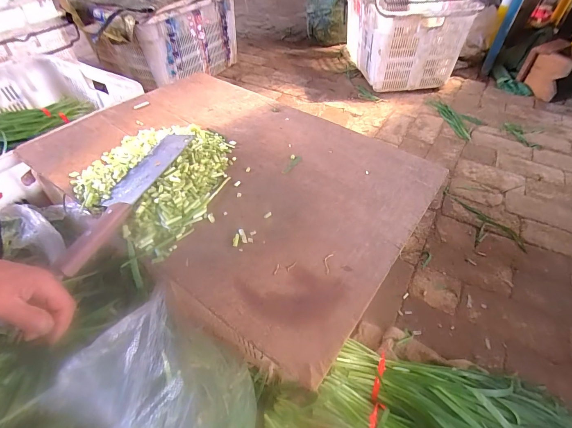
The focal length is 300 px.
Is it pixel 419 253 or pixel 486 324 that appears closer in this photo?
pixel 486 324

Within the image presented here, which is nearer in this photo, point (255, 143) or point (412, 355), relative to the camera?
point (255, 143)

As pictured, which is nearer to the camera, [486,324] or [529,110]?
[486,324]

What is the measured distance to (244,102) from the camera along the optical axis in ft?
2.338

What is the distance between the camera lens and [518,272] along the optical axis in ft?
2.617

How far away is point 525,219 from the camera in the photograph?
3.025 feet

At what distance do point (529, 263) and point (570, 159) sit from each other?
614 mm

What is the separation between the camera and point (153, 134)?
0.613 meters

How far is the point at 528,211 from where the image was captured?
3.093 feet

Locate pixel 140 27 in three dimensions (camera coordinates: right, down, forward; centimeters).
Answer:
(-58.1, -75.1, 125.5)

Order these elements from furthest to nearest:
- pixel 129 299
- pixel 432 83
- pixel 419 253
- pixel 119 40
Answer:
pixel 432 83 → pixel 119 40 → pixel 419 253 → pixel 129 299

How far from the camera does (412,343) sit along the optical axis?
684 mm

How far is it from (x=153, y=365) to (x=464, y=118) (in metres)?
1.483

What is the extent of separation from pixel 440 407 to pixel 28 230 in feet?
2.571

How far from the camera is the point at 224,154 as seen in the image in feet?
1.859

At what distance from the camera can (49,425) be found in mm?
356

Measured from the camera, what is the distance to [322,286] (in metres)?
0.386

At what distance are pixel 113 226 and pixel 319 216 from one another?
0.299 meters

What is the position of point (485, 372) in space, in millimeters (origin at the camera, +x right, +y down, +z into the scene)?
(425, 339, 612)

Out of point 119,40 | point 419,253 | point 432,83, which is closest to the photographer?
point 419,253

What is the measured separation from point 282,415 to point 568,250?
36.40 inches

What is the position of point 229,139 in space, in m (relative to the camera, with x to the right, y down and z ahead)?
(-0.110, -0.149, 0.609)

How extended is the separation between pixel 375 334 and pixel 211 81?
0.751 m
